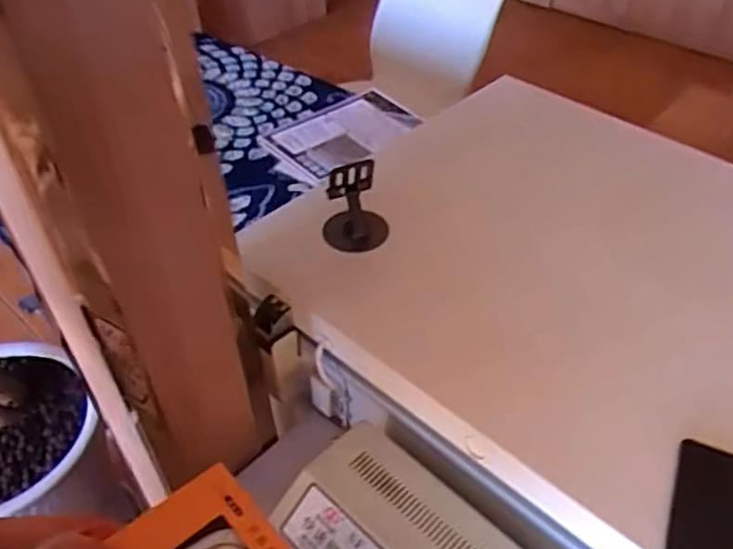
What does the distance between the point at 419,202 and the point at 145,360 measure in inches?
16.20

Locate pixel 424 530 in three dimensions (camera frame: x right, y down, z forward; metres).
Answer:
(0.058, 0.258, 0.661)

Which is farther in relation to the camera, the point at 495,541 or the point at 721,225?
the point at 721,225

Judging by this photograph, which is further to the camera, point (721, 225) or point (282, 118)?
point (282, 118)

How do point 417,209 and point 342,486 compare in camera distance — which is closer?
point 342,486

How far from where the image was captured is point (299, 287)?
34.62 inches

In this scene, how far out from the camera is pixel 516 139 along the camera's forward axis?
3.027 feet

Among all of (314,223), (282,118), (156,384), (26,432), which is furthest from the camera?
(282,118)

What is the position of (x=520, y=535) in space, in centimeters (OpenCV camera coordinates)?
(15.5, 26.4, 65.8)

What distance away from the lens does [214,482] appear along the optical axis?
18.36 inches

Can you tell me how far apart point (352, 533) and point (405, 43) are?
166.9cm

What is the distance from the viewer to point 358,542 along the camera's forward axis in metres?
0.650

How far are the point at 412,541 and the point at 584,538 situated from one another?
0.554 ft

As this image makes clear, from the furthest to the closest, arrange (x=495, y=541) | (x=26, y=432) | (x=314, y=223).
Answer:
(x=26, y=432), (x=314, y=223), (x=495, y=541)

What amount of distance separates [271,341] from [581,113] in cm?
55.9

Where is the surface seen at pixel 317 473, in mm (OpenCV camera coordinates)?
(-52, 209, 694)

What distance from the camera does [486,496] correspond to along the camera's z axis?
67.3 centimetres

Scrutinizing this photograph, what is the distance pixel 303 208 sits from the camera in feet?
2.858

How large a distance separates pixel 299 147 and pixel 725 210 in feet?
2.387

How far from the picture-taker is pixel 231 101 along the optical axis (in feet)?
4.476

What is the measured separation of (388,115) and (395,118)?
21 millimetres

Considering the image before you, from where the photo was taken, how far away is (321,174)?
1.159 m

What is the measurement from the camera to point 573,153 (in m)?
0.902
